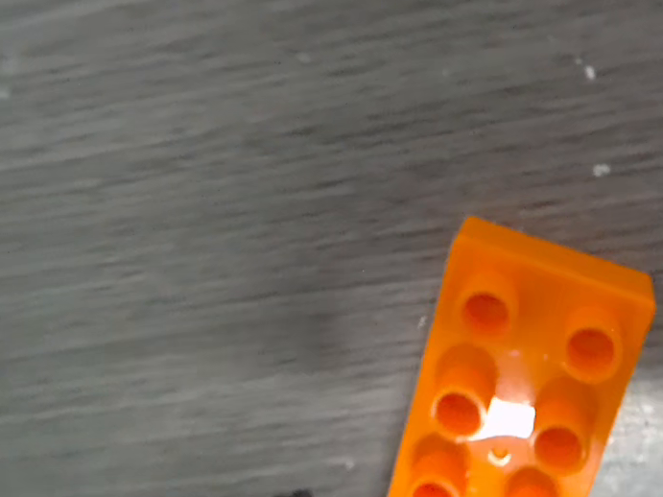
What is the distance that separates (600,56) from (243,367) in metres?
0.083

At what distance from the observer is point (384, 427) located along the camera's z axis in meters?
0.125

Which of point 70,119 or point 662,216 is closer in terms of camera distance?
point 662,216

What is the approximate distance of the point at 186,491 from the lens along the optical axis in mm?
149

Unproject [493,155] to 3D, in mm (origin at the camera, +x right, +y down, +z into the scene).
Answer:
(25, -13, 98)

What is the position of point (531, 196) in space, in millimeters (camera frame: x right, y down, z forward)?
(31, -7, 98)

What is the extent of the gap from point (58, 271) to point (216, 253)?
32 millimetres

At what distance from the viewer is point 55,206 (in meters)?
0.136

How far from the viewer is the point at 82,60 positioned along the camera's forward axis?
12.3cm

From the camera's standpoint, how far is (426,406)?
107 millimetres

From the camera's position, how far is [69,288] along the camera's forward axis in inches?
5.58

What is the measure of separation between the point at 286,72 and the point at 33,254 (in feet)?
0.202

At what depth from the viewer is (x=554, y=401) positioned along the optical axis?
9.6cm

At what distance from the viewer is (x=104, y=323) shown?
142 millimetres

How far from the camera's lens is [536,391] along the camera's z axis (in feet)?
0.320

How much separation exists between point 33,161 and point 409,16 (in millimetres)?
74

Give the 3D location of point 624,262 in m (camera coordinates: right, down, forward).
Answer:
(0.045, 0.003, 0.095)

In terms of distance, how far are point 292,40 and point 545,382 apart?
63 mm

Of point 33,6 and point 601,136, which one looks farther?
point 33,6

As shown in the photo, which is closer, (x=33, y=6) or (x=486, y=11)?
(x=486, y=11)

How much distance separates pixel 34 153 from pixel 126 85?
0.91 inches
